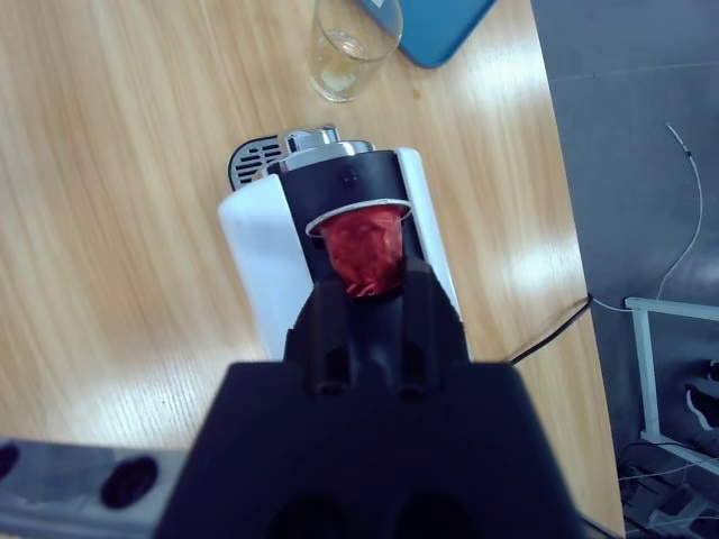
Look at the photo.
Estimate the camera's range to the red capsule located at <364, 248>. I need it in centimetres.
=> ~11.2cm
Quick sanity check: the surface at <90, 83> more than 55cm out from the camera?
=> no
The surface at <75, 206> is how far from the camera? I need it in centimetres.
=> ~27.2cm
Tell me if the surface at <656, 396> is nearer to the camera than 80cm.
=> no
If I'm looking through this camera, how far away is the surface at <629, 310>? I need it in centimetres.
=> ~152.4cm
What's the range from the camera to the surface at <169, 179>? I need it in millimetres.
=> ~293mm
